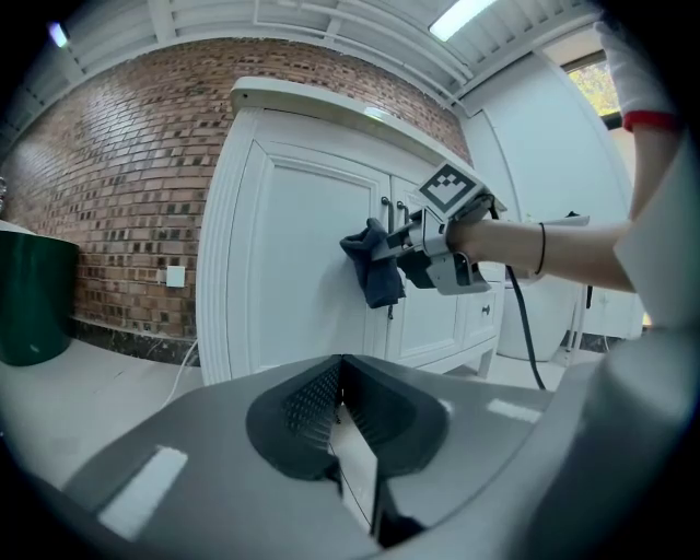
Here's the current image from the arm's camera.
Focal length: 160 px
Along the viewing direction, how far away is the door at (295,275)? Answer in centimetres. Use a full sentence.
The z-distance from the camera to the door at (295,275) is 25.4 cm.

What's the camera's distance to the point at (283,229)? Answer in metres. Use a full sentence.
The point at (283,229) appears at a camera distance of 0.247 m.

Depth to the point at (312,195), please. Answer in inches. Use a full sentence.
Seen from the camera, the point at (312,195) lies at a depth of 10.4 in.

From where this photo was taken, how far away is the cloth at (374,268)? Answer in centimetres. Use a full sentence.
From where the picture was taken, the cloth at (374,268) is about 26.4 cm away.

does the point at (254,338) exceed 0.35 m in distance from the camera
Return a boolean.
False

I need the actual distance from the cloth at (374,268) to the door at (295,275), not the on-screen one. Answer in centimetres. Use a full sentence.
Going straight from the cloth at (374,268) to the door at (295,275) covers 12.6 cm.

